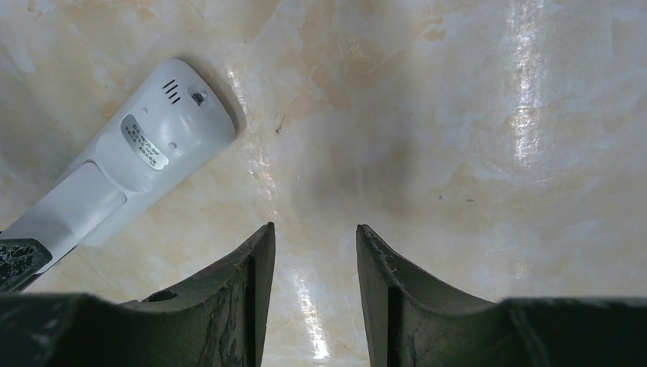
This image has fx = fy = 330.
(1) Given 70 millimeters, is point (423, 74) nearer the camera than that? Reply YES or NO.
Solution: NO
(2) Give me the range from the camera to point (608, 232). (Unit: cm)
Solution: 13.7 centimeters
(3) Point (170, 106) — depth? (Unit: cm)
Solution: 14.3 centimeters
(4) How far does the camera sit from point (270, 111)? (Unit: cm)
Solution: 15.4 centimeters
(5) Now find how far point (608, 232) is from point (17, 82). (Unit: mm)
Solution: 306 millimeters
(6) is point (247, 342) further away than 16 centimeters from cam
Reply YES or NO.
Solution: NO
